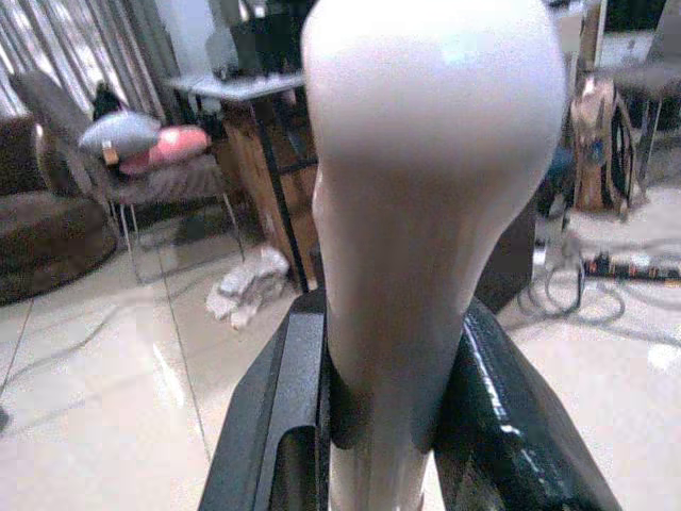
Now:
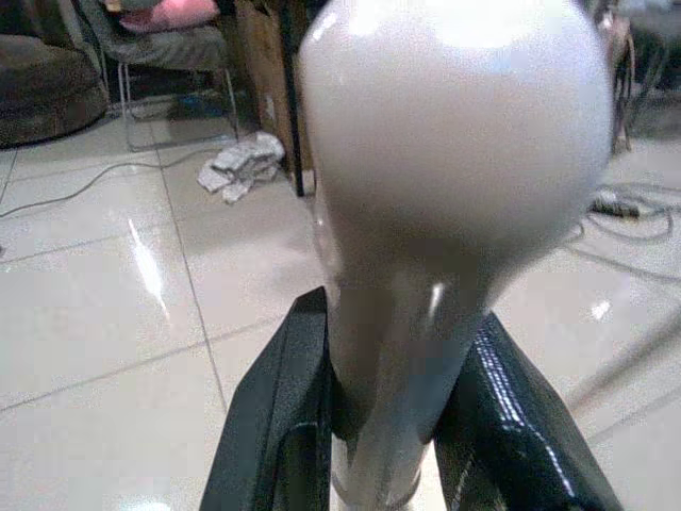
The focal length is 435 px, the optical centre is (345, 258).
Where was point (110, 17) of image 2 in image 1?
[109, 168]
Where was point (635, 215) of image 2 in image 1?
[676, 276]
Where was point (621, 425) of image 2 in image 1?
out of view
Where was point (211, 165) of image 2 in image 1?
[217, 289]
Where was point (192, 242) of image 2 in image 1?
[201, 379]
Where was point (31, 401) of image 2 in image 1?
out of view
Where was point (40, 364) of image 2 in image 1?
out of view
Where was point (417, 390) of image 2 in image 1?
on the gripper
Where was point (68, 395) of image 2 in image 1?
out of view
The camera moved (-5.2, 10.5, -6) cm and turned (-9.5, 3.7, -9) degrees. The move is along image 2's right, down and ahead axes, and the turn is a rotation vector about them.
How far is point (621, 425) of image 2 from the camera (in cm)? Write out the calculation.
In image 1: out of view, so can't triangulate
Depth ≈ 78.4 cm
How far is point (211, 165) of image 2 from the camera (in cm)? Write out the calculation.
In image 1: (217, 289)
Lens distortion: small
Without the rotation = (217, 289) rotated by (9.5, -3.7, 9) degrees = (187, 194)
Parallax in y = 194 - 165 = 29 px
Pixels from centre = 194 - 258 = -64 px
Depth = (focal length * move down - pixels from centre * move ahead) / parallax = (435 * 10.5 - (-64) * (-6)) / 29 = (4567.5 - 384) / 29 = 4183.5 / 29 = 144.3 cm
